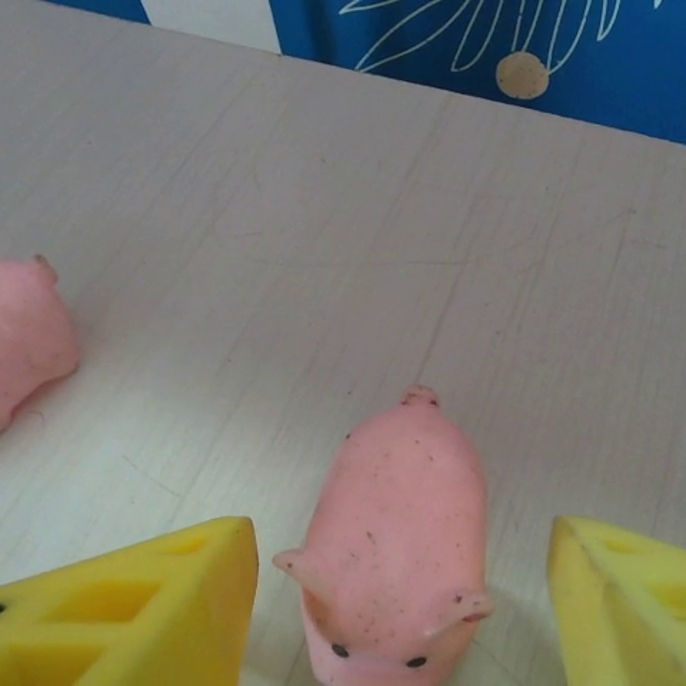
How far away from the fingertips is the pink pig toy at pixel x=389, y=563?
approx. 11 millimeters
